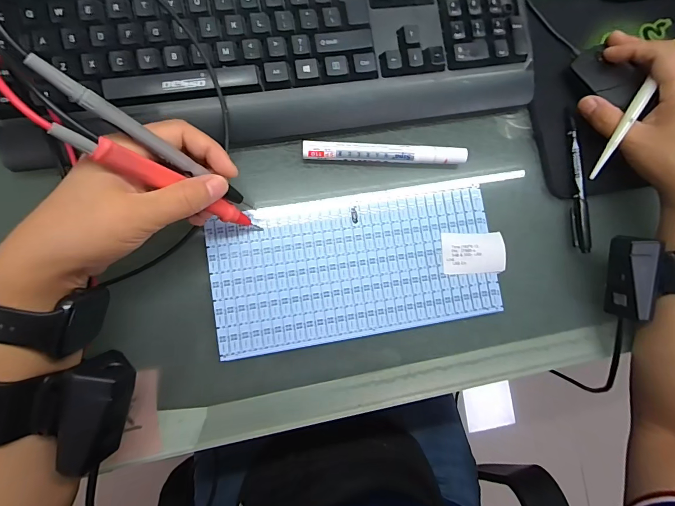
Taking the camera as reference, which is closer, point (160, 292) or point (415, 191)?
point (160, 292)

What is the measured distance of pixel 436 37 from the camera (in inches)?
11.53

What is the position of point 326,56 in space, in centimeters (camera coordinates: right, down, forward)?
(-0.9, -15.8, 27.7)

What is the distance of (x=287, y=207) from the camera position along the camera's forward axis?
11.58 inches

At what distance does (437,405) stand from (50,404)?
461 millimetres

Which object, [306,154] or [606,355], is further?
[606,355]

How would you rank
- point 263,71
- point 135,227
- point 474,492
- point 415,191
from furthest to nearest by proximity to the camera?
point 474,492
point 415,191
point 263,71
point 135,227

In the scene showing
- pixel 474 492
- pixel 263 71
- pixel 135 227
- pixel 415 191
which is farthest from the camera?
pixel 474 492

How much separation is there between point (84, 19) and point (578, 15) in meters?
0.44

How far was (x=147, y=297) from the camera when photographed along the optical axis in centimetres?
27.2

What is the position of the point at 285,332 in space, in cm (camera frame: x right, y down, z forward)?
(-4.2, 6.4, 28.0)

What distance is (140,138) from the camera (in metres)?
0.20

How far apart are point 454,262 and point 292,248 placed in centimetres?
14.1

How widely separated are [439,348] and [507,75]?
25.3 centimetres

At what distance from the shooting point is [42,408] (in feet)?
0.67

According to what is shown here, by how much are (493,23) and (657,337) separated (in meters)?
0.30

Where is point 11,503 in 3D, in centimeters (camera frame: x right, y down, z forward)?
(-18.8, 14.4, 20.3)

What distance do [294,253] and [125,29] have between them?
205 mm

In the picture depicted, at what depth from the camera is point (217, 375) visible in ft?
0.92

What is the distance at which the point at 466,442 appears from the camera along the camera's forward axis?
52.6 cm

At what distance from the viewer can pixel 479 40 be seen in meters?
0.29

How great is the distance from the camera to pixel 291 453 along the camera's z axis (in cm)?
42.5
